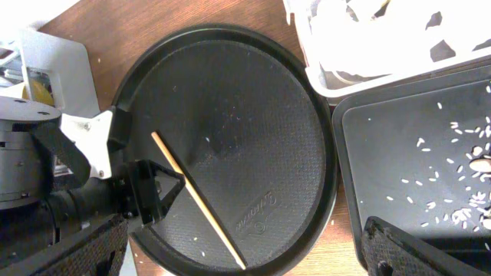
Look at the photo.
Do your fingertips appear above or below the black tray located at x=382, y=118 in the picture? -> below
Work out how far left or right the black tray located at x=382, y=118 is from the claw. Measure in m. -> 0.151 m to the right
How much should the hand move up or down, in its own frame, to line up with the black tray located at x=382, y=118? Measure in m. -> 0.022 m down
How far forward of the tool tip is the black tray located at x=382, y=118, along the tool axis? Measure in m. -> 0.185 m
